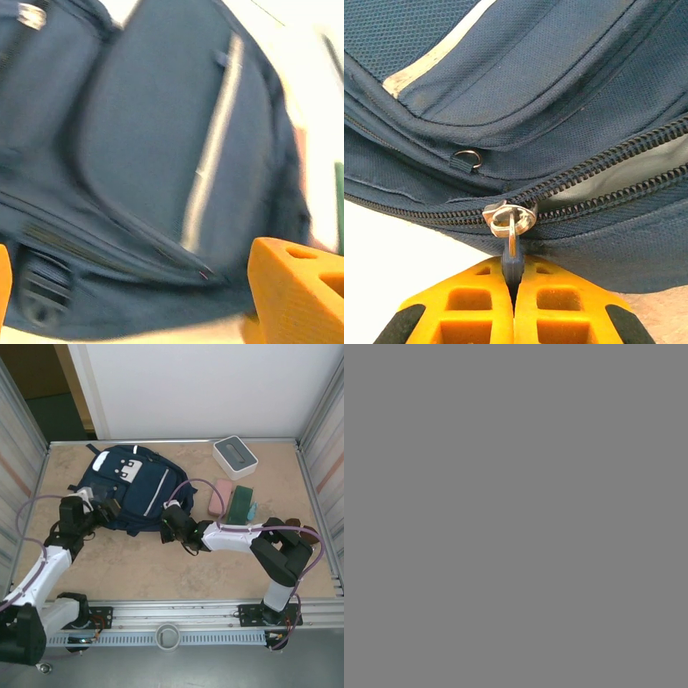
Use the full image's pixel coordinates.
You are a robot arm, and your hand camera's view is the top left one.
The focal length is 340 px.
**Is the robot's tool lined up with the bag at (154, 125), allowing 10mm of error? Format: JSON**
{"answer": false}

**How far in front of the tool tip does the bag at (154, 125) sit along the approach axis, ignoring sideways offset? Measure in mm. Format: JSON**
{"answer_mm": 146}

